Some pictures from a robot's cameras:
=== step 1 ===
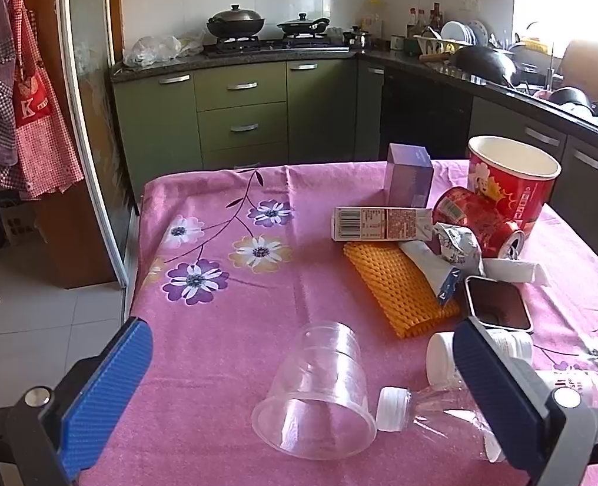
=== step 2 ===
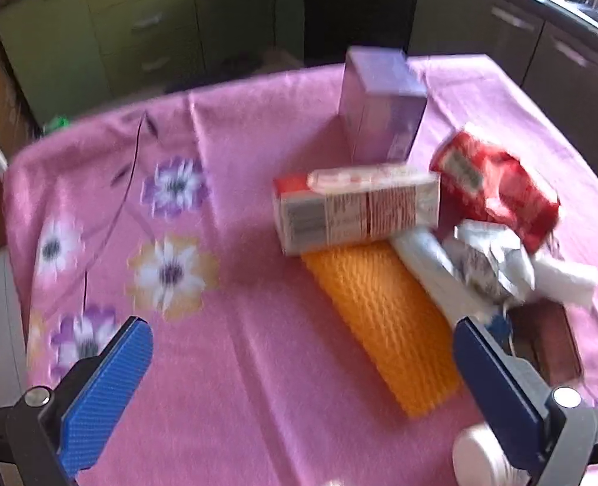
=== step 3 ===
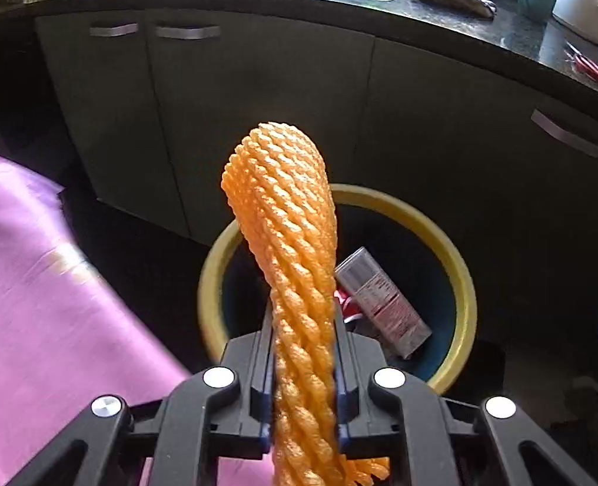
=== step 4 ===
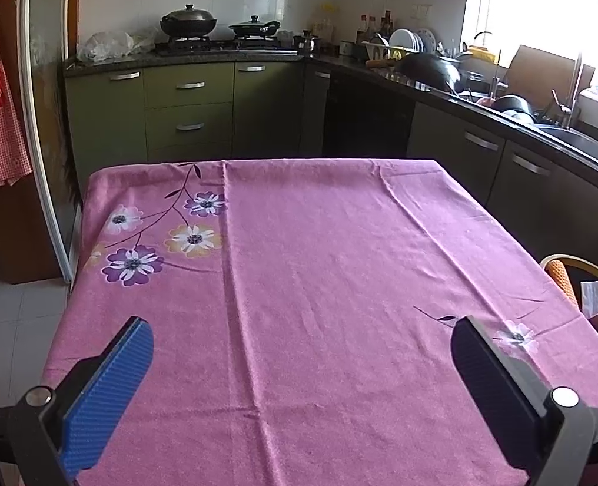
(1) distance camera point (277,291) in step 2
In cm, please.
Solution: 24
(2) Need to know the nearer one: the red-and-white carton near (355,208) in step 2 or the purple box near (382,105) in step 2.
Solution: red-and-white carton
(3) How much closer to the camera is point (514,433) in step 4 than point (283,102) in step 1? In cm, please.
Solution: 169
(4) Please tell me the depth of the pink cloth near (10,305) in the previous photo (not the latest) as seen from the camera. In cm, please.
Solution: 20
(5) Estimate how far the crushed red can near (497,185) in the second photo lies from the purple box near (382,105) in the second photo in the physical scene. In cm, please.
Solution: 11
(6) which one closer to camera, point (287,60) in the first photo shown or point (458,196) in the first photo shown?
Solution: point (458,196) in the first photo shown
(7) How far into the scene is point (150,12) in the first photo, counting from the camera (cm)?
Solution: 168
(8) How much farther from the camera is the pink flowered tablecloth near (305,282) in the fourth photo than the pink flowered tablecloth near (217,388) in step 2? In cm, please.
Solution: 17
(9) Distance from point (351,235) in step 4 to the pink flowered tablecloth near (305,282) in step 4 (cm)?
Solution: 11
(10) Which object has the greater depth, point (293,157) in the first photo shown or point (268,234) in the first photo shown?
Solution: point (293,157) in the first photo shown
